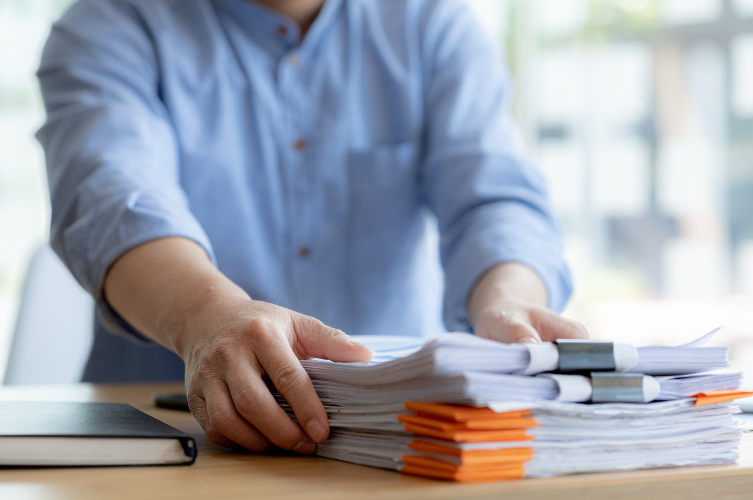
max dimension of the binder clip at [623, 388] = 4.2 cm
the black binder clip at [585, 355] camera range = 62.8 cm
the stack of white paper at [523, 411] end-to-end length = 27.4 cm
